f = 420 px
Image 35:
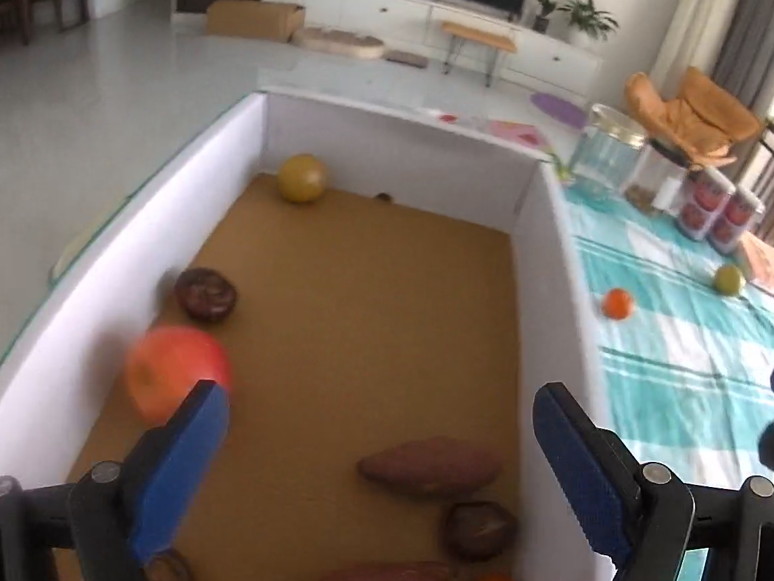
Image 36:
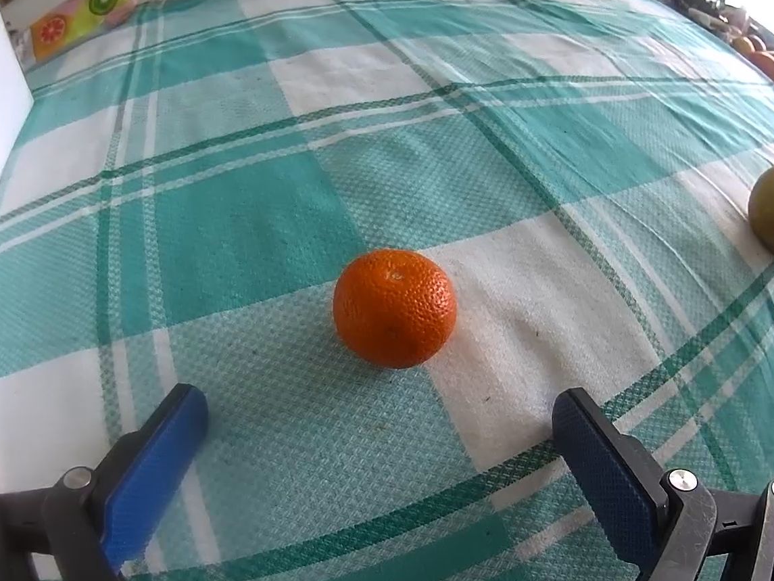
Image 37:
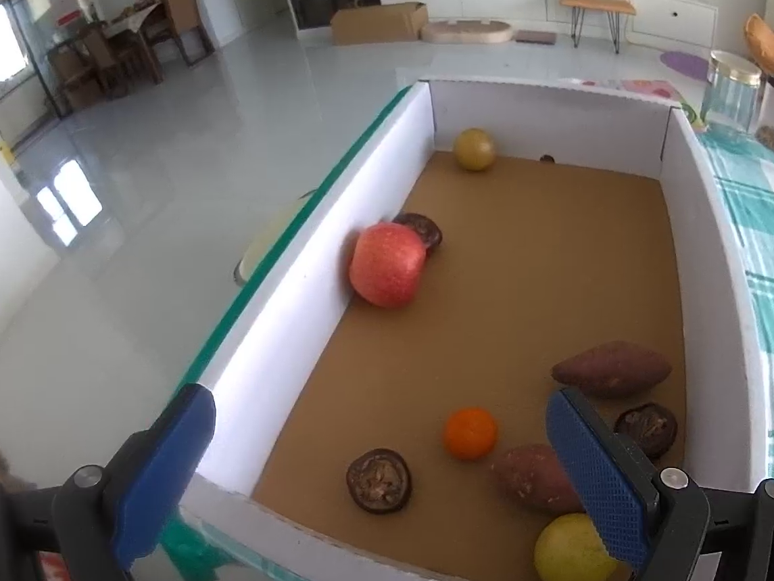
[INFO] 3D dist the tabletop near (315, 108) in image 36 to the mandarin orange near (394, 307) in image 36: 5 inches
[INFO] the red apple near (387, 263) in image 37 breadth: 2 inches
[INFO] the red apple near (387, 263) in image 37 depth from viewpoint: 12 inches
